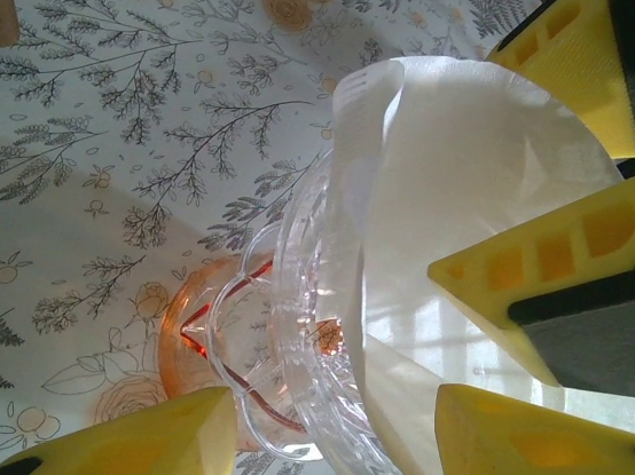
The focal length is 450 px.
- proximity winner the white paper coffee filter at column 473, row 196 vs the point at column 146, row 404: The white paper coffee filter at column 473, row 196.
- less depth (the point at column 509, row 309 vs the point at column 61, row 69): The point at column 509, row 309.
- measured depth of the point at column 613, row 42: 4.6 in.
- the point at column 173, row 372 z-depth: 9.1 in.
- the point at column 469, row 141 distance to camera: 4.3 in.
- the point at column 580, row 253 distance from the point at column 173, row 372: 8.1 in.
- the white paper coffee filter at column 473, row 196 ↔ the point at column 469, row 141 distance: 0.6 in.
